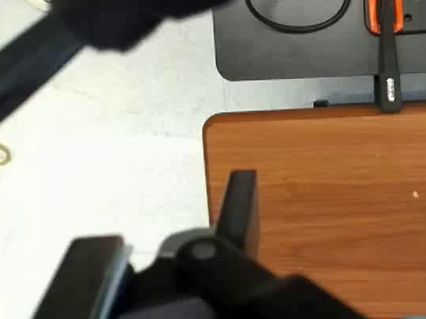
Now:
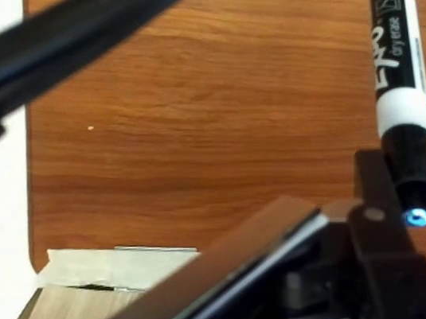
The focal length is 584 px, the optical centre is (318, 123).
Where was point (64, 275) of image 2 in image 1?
out of view
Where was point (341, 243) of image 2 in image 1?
on the gripper
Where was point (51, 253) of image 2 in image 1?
out of view
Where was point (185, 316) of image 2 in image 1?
on the gripper
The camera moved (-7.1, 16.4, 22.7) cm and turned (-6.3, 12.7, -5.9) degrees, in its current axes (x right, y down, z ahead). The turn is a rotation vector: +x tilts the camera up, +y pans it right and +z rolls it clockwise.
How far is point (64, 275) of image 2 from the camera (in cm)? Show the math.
In image 1: out of view, so can't triangulate
Depth: about 34.6 cm
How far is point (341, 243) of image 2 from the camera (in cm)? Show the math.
In image 1: it moves with the camera, so can't triangulate
Depth: about 12.1 cm
